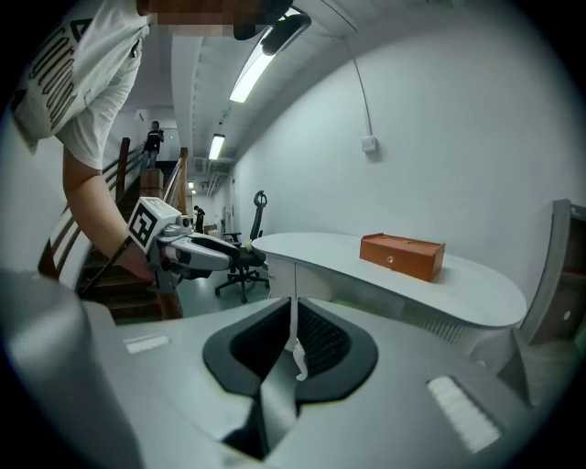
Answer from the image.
Query: Which is further off, the point at [216, 143] or the point at [328, 138]?
Result: point at [216, 143]
Query: Depth to the point at [291, 248], please. Measure in centimeters. Number only.
Result: 63
Query: In this image, is the point at [318, 284] over 100 cm away from the camera?
Result: Nope.
Query: Report the depth value at the point at [317, 147]. Measure in centimeters. Number only.
Result: 107
Query: Report the depth value at the point at [213, 165]. Measure in centimeters. Number only.
Result: 364
Query: I'm wondering how far the point at [216, 143] is from the point at [213, 165]. Measure in centimeters. Number only.
Result: 186
Query: Please determine how far apart the point at [328, 138] and the point at [291, 248] are. Measure in centimeters. Number only.
Result: 92
Query: What is the distance between the camera and the point at [326, 224]? Measure in centimeters. Number only.
Result: 110
